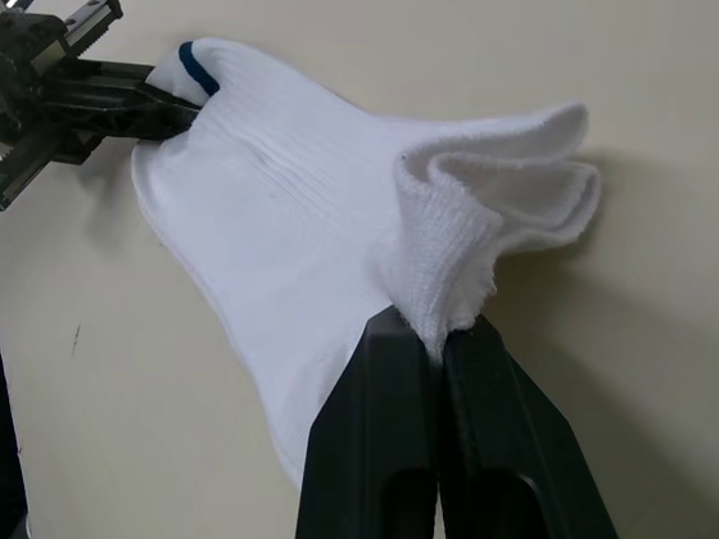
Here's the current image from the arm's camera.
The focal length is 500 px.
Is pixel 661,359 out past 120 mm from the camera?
no
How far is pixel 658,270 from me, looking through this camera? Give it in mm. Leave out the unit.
98
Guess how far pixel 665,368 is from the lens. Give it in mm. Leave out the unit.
91
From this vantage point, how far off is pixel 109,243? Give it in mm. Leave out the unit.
230
